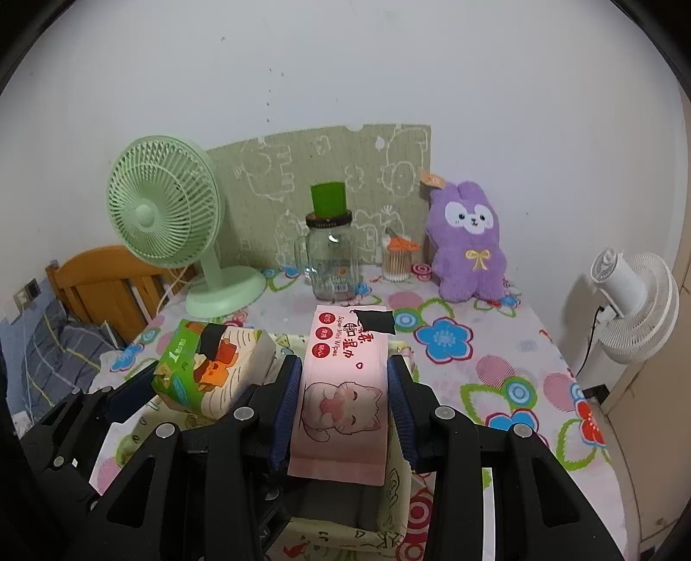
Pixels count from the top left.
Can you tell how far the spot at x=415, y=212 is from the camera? About 48.8 centimetres.
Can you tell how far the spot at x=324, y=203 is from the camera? About 36.6 centimetres.
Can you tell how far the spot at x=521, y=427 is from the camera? About 6.4 centimetres.
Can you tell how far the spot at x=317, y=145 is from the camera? About 43.6 centimetres.
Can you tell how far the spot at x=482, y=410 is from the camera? About 23.7 centimetres.
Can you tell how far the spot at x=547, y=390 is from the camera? About 23.5 centimetres.
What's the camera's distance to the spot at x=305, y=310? About 42.9 centimetres.
